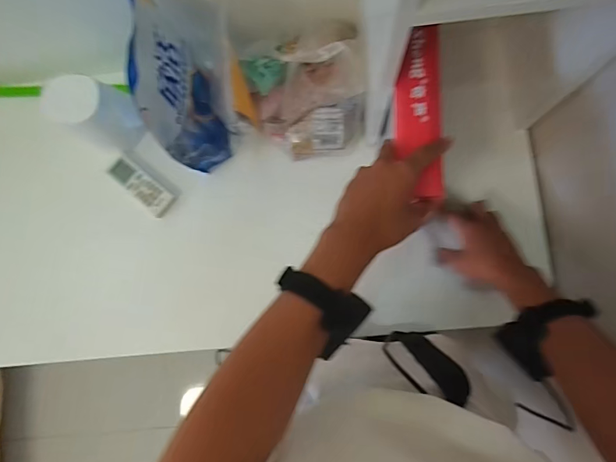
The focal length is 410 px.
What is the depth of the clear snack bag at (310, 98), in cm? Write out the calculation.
Edge pixels: (304, 29), (304, 159)
Actual span parallel to the image plane ≈ 18.6 cm
Span in pixels = 159 - 29 = 130 px
Distance = focal length * actual span / span in pixels = 410 * 18.6 / 130 = 58.7 cm
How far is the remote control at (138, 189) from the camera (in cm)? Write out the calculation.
Edge pixels: (116, 160), (168, 208)
Actual span parallel to the image plane ≈ 11.6 cm
Span in pixels = sqrt((168 - 116)^2 + (208 - 160)^2) = 71 px
Distance = focal length * actual span / span in pixels = 410 * 11.6 / 71 = 67.0 cm
